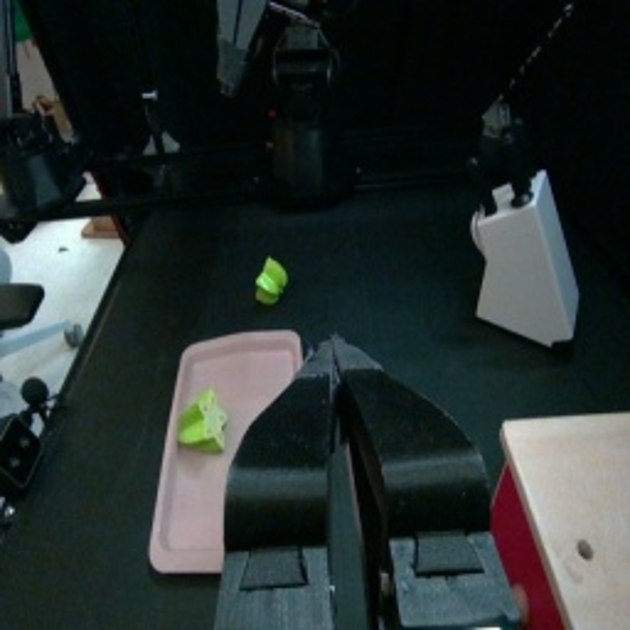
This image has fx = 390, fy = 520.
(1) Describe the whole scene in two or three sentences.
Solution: A black gripper with its fingers together points over a dark tabletop. One bright green piece sits in a pink tray and another lies on the table beyond it, while a white angular holder stands on the right near a red-sided box with a light wooden top. Dark equipment lines the back, and a pale floor shows at the left.
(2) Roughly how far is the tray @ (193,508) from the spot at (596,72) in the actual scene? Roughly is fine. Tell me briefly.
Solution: 0.75 m or so.
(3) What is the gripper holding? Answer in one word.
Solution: Nothing
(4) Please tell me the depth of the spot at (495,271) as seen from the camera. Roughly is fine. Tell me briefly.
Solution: Somewhere near 0.47 m.
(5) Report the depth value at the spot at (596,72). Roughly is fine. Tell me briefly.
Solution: 0.61 m or so.
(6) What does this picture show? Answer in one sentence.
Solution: A black gripper reaches over a dark work surface with a pink tray, two bright green pieces, a white block-shaped holder and a box with a light wooden top.
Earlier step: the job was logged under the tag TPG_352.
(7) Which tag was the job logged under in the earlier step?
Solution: TPG_352
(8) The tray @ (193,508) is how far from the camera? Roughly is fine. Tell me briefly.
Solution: About 0.36 m.
